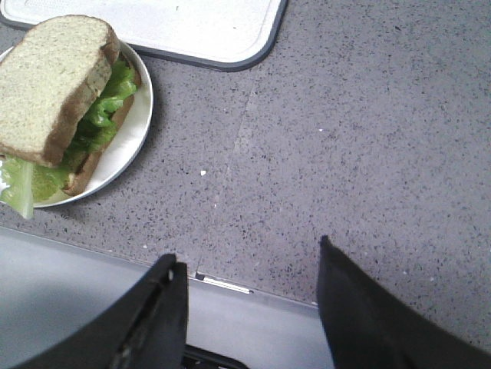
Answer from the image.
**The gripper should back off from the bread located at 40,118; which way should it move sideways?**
Right

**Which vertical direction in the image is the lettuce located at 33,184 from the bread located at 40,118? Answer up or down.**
Down

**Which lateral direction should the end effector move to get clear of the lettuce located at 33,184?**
Right

